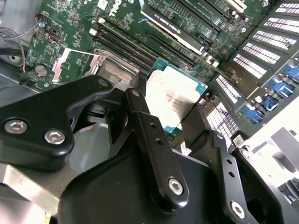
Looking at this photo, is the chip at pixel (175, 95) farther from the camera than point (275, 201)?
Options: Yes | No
Yes

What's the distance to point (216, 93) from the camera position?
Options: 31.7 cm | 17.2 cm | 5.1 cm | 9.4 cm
31.7 cm

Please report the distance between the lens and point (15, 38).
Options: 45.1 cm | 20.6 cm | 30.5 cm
30.5 cm

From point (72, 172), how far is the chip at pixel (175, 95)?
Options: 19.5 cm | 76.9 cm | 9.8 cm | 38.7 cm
9.8 cm

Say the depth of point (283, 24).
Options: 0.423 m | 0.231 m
0.231 m

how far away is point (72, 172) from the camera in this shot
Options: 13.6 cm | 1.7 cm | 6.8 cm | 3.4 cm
6.8 cm

